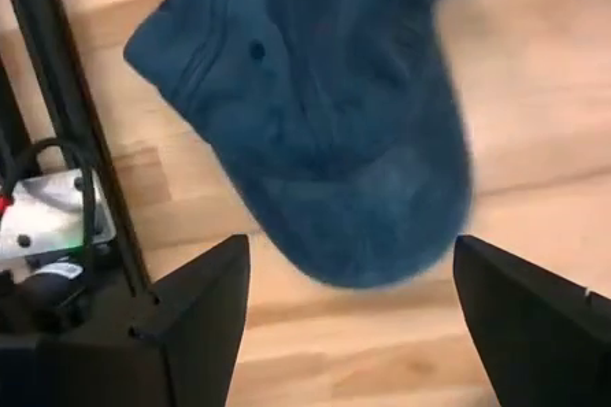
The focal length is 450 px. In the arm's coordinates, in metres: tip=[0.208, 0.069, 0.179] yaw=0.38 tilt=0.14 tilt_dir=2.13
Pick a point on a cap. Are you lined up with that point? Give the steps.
Cap: pixel (323, 130)
Where the gripper would land: (340, 162)
Error right in the picture ~ -0.009 m
Error up in the picture ~ 0.016 m
Picture right, in the arm's axes = (cos(yaw), sin(yaw)) = (cos(0.38), sin(0.38)) = (0.929, 0.371)
Picture up, in the arm's axes = (-sin(yaw), cos(yaw)) = (-0.371, 0.929)
Move = error right * picture right + error up * picture up = -0.009 * (0.929, 0.371) + 0.016 * (-0.371, 0.929) = (-0.014, 0.012) m
Target = tip + move = (0.208, 0.069) + (-0.014, 0.012) = (0.194, 0.081) m
Length of the move = sqrt((-0.014)**2 + 0.012**2) = 0.018 m
Lined up (within 0.02 m)? 0.018 < 0.02, so yes
